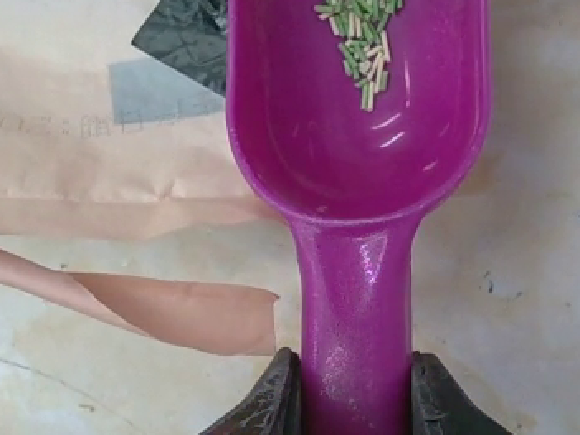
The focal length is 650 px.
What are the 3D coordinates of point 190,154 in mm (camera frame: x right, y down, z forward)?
(-23, -14, 161)

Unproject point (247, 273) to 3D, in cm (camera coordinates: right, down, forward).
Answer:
(-1.3, 1.8, 21.1)

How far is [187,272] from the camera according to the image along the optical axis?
21.7 centimetres

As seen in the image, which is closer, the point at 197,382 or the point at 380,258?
the point at 380,258

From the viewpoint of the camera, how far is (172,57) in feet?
0.571

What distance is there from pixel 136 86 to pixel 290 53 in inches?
1.69

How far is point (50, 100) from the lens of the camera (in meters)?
0.174

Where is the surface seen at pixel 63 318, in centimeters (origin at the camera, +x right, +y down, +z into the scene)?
(-7.6, 3.5, 22.8)

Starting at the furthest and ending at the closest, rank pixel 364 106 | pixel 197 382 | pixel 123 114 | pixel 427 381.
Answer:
pixel 197 382
pixel 123 114
pixel 364 106
pixel 427 381

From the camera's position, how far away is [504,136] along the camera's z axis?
0.193 metres

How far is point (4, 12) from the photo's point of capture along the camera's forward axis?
0.186 metres

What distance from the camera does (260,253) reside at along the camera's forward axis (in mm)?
211

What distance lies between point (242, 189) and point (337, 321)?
0.042m

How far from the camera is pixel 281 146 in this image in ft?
0.492

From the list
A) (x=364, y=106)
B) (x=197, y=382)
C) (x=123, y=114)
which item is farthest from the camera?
(x=197, y=382)

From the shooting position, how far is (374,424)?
125 mm

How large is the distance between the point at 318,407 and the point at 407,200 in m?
0.046

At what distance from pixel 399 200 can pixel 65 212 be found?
75 mm

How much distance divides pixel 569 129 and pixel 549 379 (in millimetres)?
75

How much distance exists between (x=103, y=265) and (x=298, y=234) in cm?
11.1

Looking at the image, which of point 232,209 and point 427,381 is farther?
point 232,209

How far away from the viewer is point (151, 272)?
221 mm

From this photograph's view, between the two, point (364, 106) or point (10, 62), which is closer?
point (364, 106)
